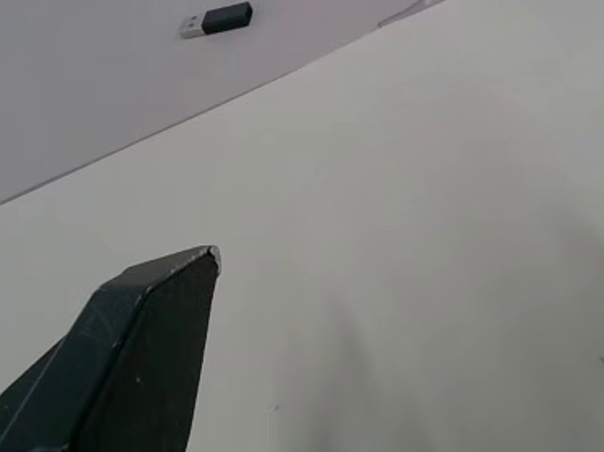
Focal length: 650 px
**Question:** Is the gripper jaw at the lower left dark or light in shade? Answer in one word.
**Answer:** Dark

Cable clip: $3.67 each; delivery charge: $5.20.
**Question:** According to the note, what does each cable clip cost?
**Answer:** $3.67 each

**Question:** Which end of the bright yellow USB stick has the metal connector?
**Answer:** The left end, but it's black, not yellow.

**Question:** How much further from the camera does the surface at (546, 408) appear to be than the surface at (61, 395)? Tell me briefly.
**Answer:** 7.6 centimeters.

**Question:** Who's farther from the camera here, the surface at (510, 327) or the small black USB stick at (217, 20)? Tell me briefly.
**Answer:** The small black USB stick at (217, 20) is the more distant one.

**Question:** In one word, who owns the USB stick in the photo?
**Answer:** Unknown

